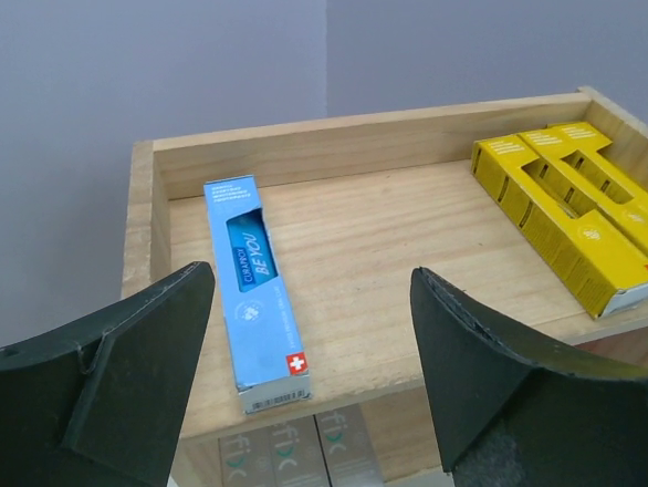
Input: In a sideways sweep starting at the far right edge of the camera view, does the gripper line up with the top tier before or after its current spot?
Output: before
Input: Does the yellow carton at (x=598, y=265) lie within pixel columns width / 2 to width?
Output: yes
